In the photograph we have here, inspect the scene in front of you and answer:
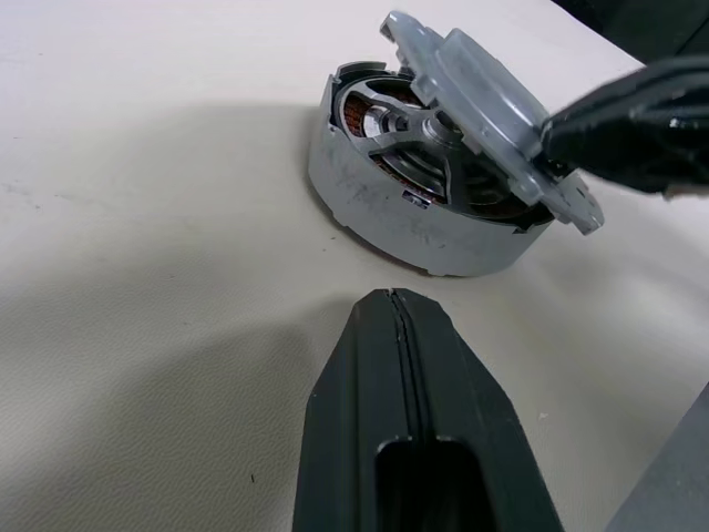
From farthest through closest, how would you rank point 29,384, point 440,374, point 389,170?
1. point 389,170
2. point 29,384
3. point 440,374

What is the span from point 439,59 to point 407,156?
0.093ft

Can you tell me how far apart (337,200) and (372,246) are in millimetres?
20

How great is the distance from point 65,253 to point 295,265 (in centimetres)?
5.8

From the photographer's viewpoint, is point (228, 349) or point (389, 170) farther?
point (389, 170)

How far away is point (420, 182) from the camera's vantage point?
0.420ft

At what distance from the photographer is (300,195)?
14.9 centimetres

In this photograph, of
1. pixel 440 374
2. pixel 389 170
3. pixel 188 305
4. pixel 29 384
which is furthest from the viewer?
pixel 389 170

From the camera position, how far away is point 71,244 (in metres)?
0.108

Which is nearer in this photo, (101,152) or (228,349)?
(228,349)

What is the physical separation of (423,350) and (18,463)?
0.247 ft

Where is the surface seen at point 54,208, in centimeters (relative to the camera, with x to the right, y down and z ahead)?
(-7.8, -1.5, 11.3)

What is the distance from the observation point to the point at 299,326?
0.377ft

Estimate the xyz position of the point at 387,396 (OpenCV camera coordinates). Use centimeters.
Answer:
(0.5, 1.8, 6.2)

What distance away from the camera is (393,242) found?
0.450 feet

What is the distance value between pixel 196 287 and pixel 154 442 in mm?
39

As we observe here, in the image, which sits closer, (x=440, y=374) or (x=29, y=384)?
(x=440, y=374)

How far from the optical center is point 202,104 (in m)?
0.160

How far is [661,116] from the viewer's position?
0.335 feet

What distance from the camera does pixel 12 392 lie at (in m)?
0.084

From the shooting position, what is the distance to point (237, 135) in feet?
0.514

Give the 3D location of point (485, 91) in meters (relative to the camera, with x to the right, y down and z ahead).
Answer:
(0.036, -0.049, 0.121)
